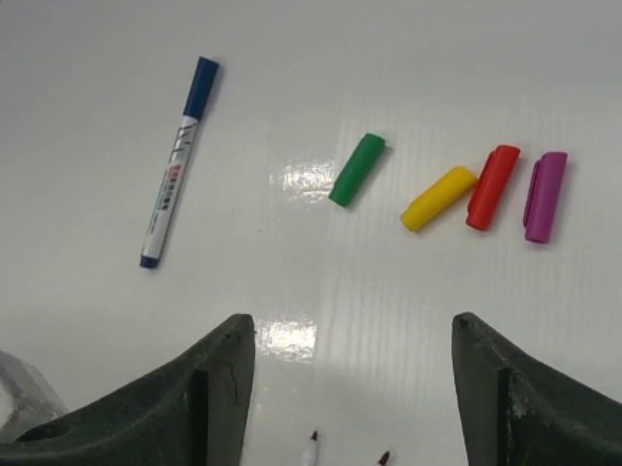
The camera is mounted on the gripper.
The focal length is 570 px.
Query: Where does the blue-capped pen at column 208, row 68 sit laterally compared with the fingertips? Use millimetres. Count right as positive.
Result: -93
Query: Does the hand's line of travel pass the yellow cap at column 456, row 182 at a distance of 38 mm or less?
Result: no
Query: L/R offset to the red cap at column 500, row 161 from the tips? Use millimetres. Use signs: + is right.
Result: 70
Query: Measure how far the green cap at column 370, row 146 is from the gripper's fingertips. Use millimetres.
Result: 168
